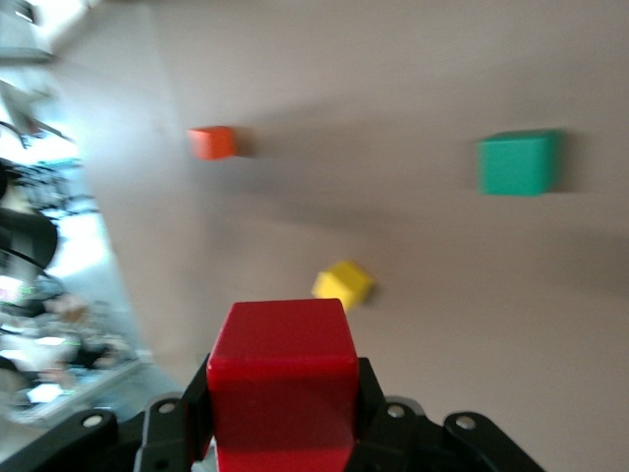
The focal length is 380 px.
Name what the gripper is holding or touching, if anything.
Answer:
A red block
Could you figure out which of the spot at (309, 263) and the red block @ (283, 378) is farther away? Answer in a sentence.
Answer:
The spot at (309, 263) is the more distant one.
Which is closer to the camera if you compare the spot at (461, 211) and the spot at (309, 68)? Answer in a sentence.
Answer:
The nearer one is the spot at (461, 211).
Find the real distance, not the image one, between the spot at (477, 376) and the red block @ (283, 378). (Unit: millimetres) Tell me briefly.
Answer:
Just about 420 millimeters.
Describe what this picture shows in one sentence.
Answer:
A black gripper holds a red block above a plain beige-grey surface with smaller-looking orange, yellow and green blocks on it, and a blurry, cluttered area is visible on the left.
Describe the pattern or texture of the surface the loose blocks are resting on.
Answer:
Plain and smooth, with no pattern
